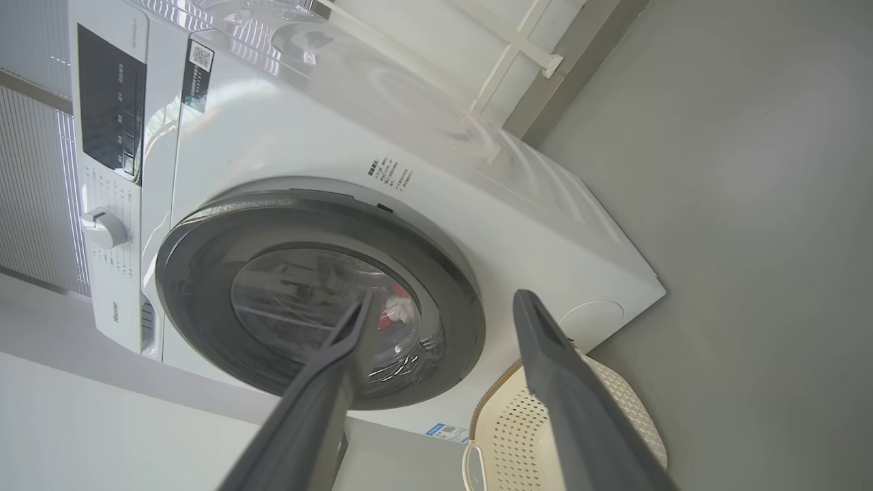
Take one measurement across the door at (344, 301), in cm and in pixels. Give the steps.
Real size ~ 43.6 cm
Endpoints: (163, 268), (485, 327)
Size in the image = sqrt((485 - 163)**2 + (327 - 268)**2) = 327 px
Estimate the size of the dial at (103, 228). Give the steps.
Real size ~ 5.6 cm
Endpoints: (96, 209), (111, 248)
Size in the image = sqrt((111 - 96)**2 + (248 - 209)**2) = 42 px
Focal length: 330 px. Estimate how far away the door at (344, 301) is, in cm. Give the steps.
Depth = focal length * real size / size in the image = 330 * 43.6 / 327 = 44.0 cm
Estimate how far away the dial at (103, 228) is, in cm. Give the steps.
Depth = focal length * real size / size in the image = 330 * 5.6 / 42 = 44.0 cm
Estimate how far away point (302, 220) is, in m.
0.381
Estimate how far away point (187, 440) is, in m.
1.369
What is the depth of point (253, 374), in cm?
57.0
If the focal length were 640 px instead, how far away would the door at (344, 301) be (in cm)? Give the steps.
Depth = focal length * real size / size in the image = 640 * 43.6 / 327 = 85.3 cm
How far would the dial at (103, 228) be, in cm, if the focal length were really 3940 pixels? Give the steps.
Depth = focal length * real size / size in the image = 3940 * 5.6 / 42 = 525.3 cm
